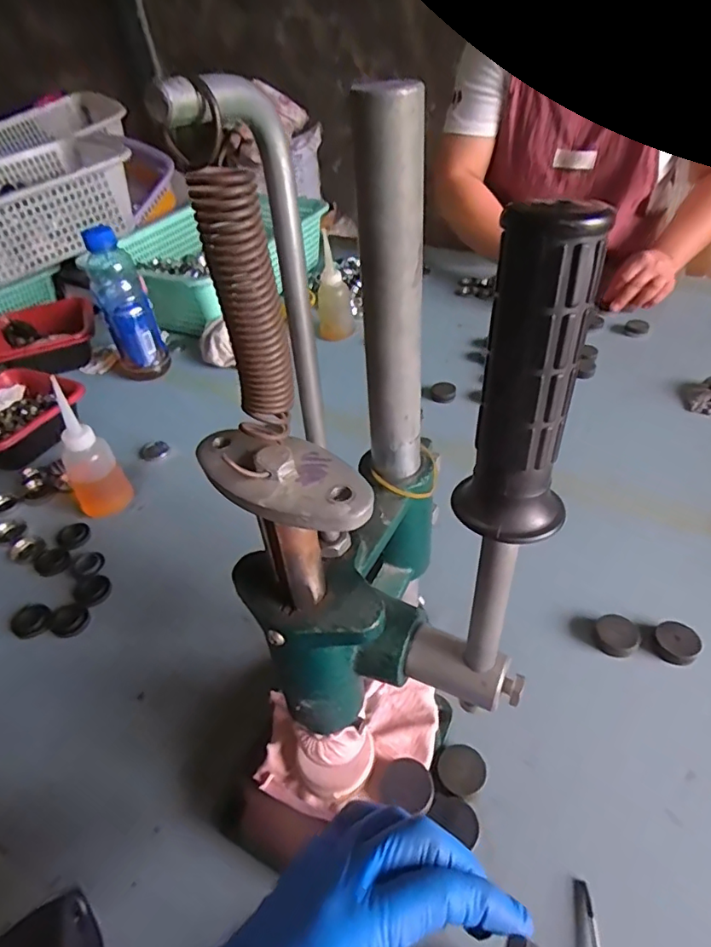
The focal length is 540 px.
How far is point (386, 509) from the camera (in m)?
0.213
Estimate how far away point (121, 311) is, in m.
0.710
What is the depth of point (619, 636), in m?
0.435
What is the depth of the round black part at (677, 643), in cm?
43.4
